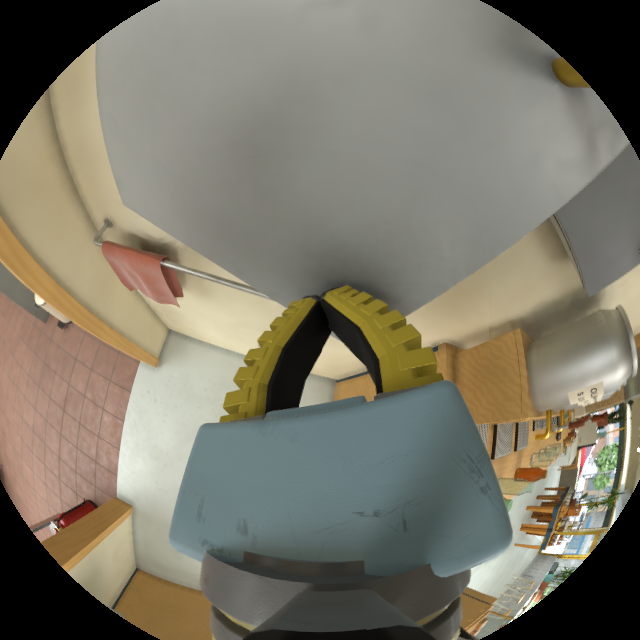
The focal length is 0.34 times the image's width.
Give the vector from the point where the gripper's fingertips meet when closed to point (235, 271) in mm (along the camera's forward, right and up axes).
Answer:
(39, -79, 39)

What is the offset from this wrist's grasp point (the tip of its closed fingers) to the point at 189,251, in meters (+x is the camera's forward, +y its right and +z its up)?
(0.289, -0.314, 0.158)

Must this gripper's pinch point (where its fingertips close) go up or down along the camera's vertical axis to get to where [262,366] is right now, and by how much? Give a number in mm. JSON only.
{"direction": "down", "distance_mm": 25}

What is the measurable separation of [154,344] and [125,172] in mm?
1178

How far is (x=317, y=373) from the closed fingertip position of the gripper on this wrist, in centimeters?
122.7

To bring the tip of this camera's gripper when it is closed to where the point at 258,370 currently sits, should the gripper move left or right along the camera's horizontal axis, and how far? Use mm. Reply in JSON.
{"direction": "left", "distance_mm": 31}

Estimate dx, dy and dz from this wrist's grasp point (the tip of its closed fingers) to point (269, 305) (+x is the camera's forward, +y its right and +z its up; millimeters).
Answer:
(468, -149, 37)

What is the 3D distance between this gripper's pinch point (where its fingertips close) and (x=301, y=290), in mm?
31

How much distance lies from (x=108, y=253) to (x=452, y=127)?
24.38 inches

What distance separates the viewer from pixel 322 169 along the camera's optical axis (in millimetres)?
77

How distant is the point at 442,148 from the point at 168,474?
154.5 cm

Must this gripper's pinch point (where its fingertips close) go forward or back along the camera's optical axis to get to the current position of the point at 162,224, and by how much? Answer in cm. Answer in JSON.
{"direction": "forward", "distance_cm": 2.7}

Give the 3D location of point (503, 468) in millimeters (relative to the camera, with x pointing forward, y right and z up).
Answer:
(508, 766, -620)

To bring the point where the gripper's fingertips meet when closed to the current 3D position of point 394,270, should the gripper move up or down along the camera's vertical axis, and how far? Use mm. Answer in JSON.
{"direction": "up", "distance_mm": 21}

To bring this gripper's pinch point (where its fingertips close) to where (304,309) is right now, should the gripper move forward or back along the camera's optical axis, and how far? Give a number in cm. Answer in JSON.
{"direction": "back", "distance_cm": 1.8}

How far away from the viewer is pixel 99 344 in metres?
0.901

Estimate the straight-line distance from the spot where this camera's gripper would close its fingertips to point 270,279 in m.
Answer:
0.057

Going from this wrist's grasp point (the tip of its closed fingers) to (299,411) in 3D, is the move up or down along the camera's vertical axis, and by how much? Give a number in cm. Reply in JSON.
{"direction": "down", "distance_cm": 3.1}

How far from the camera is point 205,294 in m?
0.618

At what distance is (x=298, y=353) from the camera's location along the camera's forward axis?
0.109 meters
